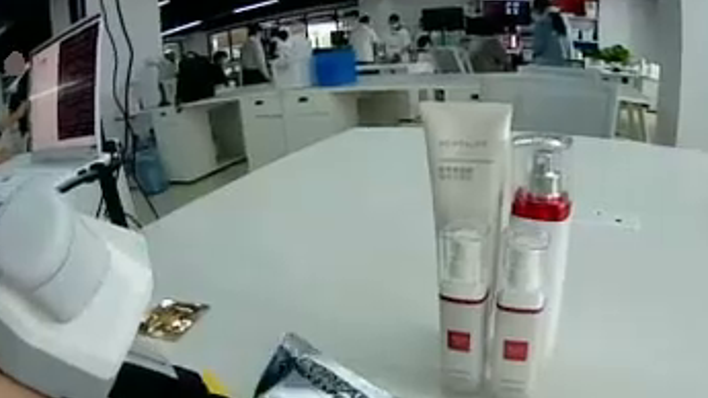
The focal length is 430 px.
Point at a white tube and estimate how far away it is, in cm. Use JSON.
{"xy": [466, 132], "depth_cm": 27.0}
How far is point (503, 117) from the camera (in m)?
0.260
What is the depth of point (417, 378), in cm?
30.7
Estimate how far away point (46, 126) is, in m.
0.607
